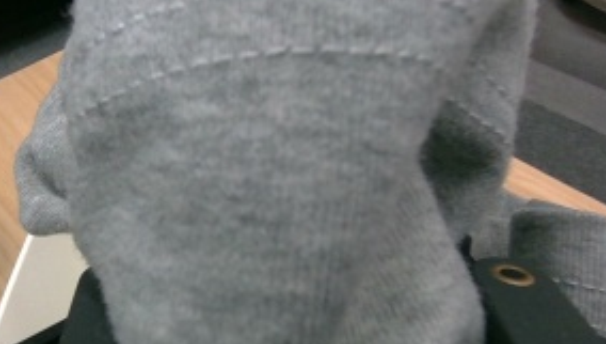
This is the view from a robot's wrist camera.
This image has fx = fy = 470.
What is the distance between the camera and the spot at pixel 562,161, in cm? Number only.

127.2

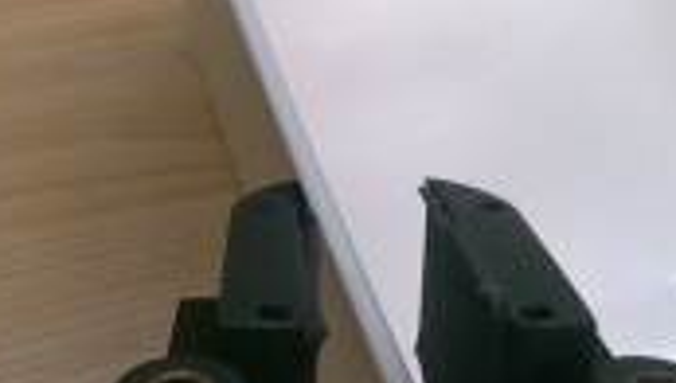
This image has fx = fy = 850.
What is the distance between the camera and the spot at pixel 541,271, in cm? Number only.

8.4

